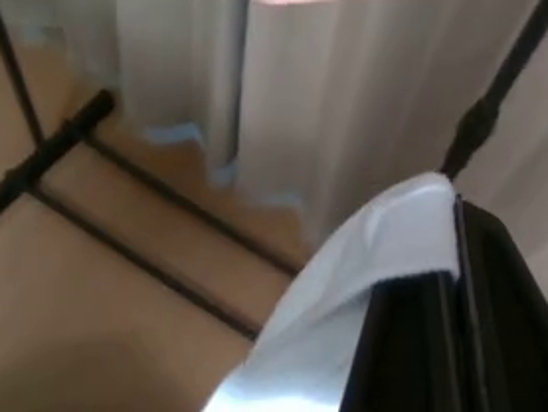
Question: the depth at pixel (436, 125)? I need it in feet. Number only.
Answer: 3.2

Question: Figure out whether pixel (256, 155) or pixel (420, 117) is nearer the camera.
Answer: pixel (420, 117)

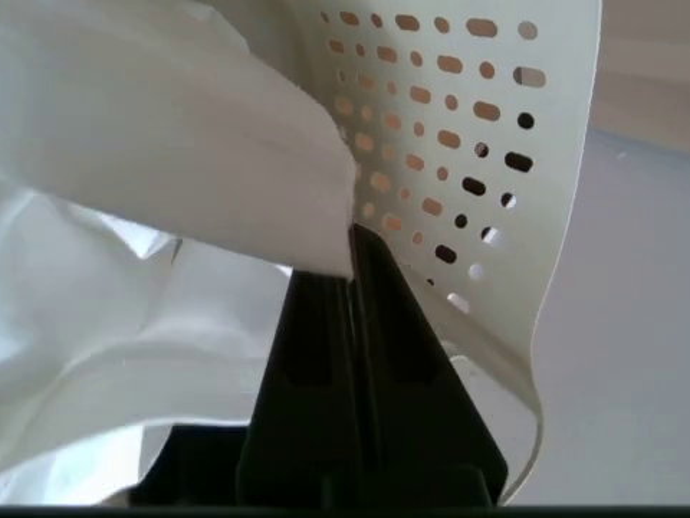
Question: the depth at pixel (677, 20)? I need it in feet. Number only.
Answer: 1.8

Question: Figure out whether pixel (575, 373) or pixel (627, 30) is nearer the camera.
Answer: pixel (627, 30)

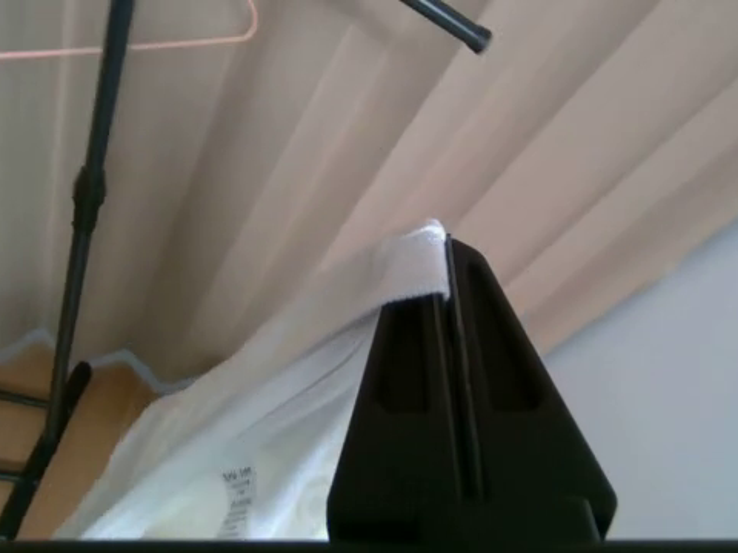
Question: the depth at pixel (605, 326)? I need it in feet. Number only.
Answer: 3.5

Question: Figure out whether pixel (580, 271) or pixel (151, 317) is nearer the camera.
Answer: pixel (580, 271)

